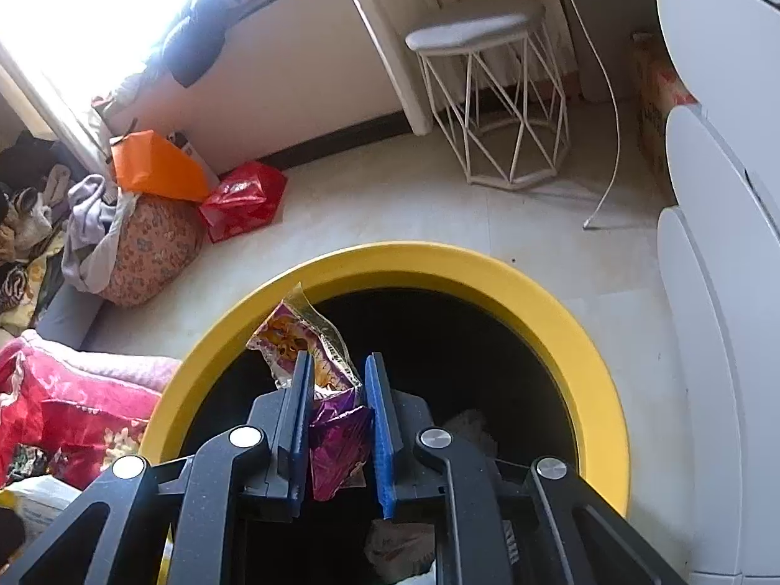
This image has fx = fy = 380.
Operator: Which one is farther, camera-wise: the red bag @ (247, 196) or the yellow bin @ (465, 331)?
Robot: red bag
Operator: Measure the width of the red bag @ (247, 196) from the image. Measure in centimetres. Number only.
Robot: 36.6
